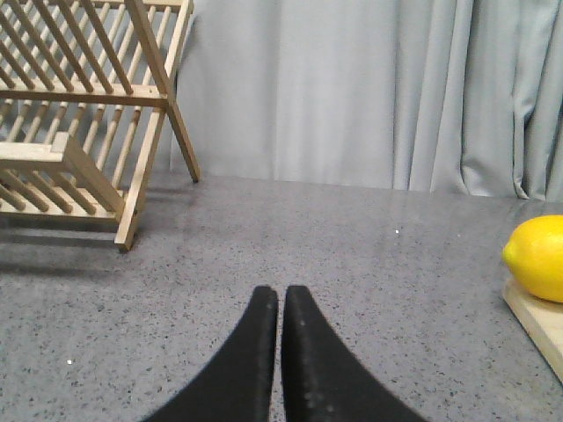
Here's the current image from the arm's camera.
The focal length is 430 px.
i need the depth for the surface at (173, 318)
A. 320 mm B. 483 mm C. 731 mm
A
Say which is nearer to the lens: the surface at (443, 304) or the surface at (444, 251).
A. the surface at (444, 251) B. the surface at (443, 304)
B
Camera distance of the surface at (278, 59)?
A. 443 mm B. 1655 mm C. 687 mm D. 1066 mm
C
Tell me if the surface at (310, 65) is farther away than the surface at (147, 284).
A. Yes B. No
A
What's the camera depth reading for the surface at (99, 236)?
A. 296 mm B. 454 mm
B
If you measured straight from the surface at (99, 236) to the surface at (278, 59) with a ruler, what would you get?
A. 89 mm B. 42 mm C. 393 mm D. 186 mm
C
